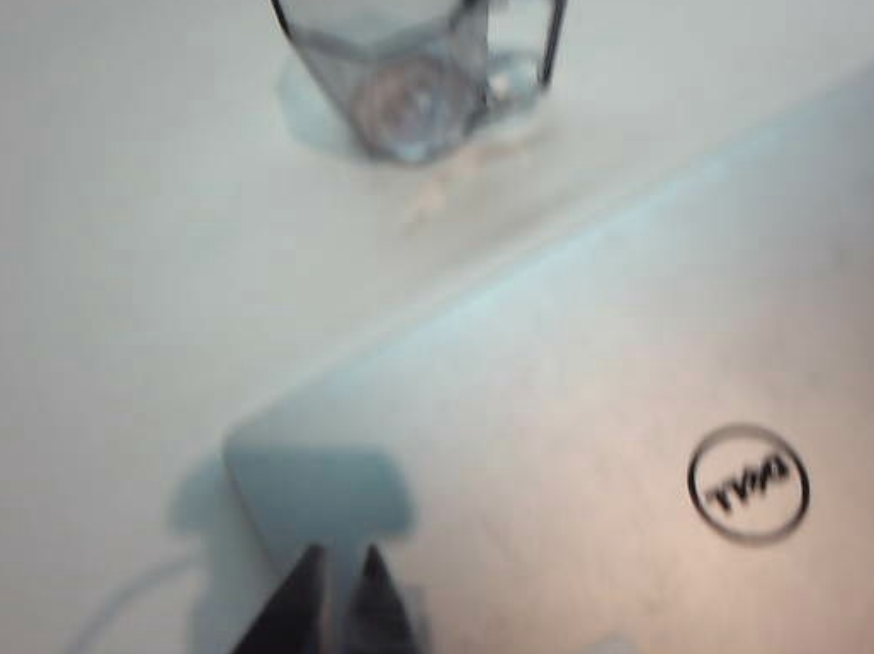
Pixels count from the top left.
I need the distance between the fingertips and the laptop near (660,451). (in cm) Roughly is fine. The laptop near (660,451) is 21 centimeters away.
